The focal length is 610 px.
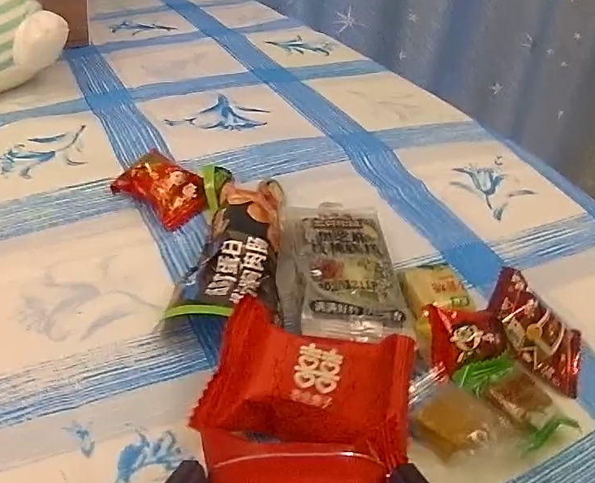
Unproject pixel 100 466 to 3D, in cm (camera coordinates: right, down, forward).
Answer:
(-6.3, 7.0, 17.5)

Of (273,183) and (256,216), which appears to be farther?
(273,183)

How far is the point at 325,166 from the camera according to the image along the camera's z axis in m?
0.331

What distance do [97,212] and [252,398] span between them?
0.146 meters

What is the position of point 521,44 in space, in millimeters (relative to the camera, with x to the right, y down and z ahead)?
(331, -304, 836)

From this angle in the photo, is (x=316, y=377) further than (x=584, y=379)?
No

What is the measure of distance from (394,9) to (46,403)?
67.2 cm

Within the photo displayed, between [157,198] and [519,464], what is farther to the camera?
[157,198]

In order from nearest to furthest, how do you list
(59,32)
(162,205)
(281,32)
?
(162,205)
(59,32)
(281,32)

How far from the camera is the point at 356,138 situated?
361 millimetres

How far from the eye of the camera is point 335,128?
367 millimetres

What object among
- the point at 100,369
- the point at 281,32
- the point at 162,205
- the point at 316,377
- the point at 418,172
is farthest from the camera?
the point at 281,32

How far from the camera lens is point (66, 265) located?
249 millimetres

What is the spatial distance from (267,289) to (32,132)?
203 millimetres

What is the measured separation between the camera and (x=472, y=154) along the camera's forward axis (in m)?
0.365

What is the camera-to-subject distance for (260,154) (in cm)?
33.2

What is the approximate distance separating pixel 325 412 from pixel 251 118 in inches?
9.04

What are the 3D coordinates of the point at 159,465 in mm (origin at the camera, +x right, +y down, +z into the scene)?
(-44, 70, 179)

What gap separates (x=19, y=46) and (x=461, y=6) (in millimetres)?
574

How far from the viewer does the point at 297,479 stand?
13.6 cm

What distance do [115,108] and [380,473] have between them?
30.2cm

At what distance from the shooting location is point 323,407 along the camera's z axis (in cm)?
17.9

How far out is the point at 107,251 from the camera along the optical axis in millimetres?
260
